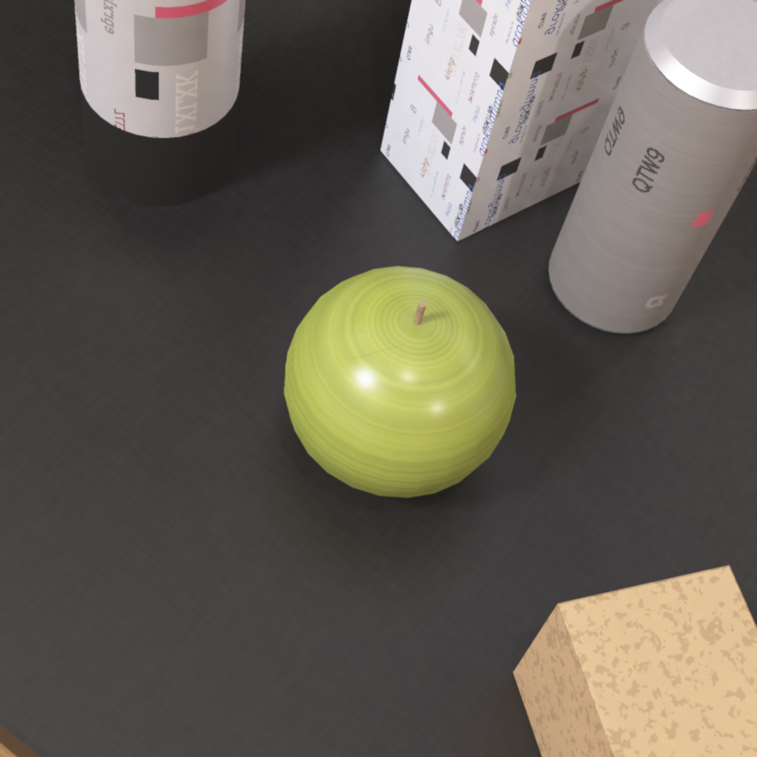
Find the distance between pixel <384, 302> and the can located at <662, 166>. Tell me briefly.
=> Estimated: 0.104 meters.
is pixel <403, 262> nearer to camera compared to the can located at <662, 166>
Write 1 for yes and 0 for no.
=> 0
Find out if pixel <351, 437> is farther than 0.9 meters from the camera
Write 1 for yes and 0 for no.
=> 0
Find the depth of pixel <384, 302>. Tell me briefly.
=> Estimated at 0.431 meters.
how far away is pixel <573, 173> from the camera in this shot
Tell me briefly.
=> It's about 0.556 meters away.
